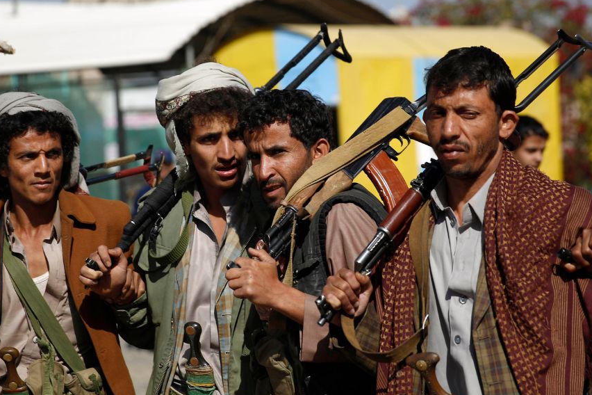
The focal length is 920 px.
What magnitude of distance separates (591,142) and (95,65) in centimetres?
935

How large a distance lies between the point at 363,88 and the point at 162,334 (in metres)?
8.37

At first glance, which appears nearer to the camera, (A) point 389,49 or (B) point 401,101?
(B) point 401,101

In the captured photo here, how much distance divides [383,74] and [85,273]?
8896mm

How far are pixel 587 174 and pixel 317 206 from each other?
50.0 feet

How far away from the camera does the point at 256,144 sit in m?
3.22

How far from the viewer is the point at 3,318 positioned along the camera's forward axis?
11.2 feet

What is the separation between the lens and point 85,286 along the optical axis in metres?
3.34

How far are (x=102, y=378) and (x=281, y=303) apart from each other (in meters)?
0.95

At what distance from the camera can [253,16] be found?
15105 millimetres

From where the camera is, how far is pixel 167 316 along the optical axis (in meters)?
3.35

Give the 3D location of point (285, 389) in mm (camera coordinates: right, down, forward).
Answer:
(-36, 623, 3042)

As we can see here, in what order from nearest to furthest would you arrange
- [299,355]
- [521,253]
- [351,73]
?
1. [521,253]
2. [299,355]
3. [351,73]

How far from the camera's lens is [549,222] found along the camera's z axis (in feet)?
8.31

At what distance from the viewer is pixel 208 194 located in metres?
3.49

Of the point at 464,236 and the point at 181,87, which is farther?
the point at 181,87

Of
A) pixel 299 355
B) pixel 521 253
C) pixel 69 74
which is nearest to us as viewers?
pixel 521 253

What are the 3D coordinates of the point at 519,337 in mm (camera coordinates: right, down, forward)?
(591, 370, 2483)

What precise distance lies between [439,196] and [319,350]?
62 cm

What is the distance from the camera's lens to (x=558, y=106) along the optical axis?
582 inches

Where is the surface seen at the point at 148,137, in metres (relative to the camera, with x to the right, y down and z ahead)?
(-2.17, -0.88, 13.45)

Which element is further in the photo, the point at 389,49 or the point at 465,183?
the point at 389,49

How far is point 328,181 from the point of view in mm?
3145
